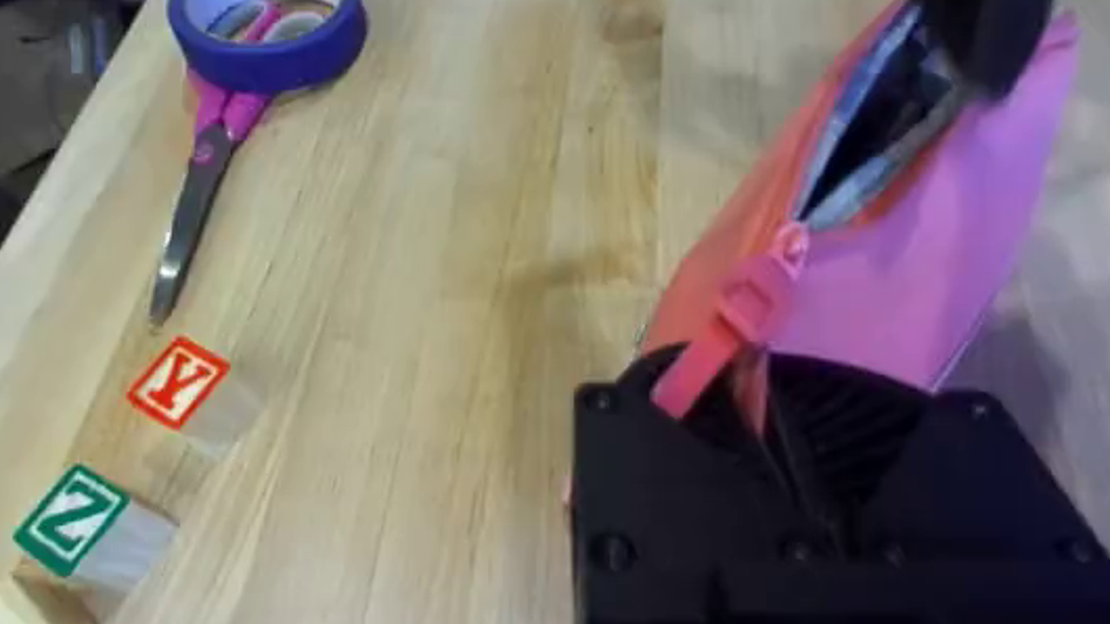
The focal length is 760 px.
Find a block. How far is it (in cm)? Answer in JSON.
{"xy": [97, 537], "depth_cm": 25.2}
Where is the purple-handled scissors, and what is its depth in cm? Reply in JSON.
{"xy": [227, 107], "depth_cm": 38.8}
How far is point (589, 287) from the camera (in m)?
0.314
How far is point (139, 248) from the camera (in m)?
0.360
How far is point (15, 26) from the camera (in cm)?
185.9
